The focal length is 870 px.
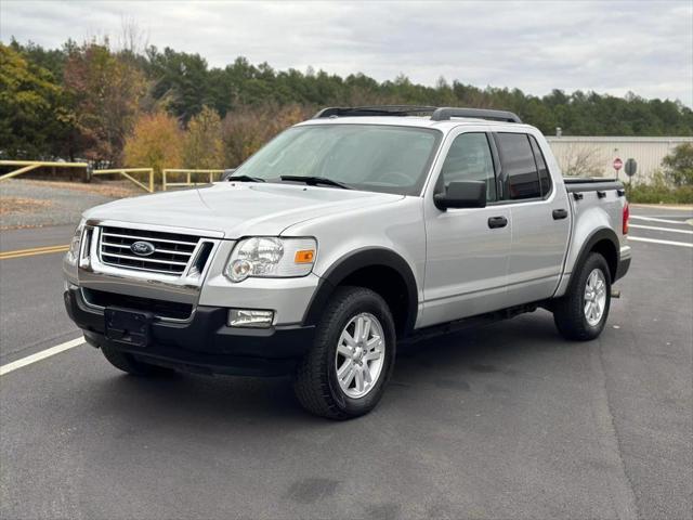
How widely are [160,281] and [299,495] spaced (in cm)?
142

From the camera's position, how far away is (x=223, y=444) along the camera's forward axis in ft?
15.7

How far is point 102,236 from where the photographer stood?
16.9 feet

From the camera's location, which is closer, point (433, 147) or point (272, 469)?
point (272, 469)

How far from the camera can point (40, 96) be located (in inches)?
2327

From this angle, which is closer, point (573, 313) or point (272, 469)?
point (272, 469)

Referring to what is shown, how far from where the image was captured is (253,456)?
461 centimetres

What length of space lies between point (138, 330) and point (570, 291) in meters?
4.08

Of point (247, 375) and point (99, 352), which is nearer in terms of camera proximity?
point (247, 375)

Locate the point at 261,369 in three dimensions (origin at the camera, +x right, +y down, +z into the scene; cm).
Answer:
(-47, 61, 478)

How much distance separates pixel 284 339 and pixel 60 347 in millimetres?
3030

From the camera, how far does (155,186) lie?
32.3 m

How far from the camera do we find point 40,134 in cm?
6000

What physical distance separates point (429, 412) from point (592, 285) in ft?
9.64

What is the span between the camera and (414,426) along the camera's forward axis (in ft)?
17.1

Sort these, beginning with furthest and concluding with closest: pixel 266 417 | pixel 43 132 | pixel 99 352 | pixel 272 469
pixel 43 132
pixel 99 352
pixel 266 417
pixel 272 469

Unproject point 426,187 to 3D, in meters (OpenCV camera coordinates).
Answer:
(0.53, -0.48, 5.78)

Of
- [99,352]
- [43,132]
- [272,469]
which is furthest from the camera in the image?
[43,132]

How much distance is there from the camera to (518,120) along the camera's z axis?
24.2 ft

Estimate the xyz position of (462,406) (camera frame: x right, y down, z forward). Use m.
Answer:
(0.76, 0.96, 5.64)

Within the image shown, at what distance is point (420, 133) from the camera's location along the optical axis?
6.23 metres

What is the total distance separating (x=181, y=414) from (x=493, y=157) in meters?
3.03

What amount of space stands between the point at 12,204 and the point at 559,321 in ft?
55.7
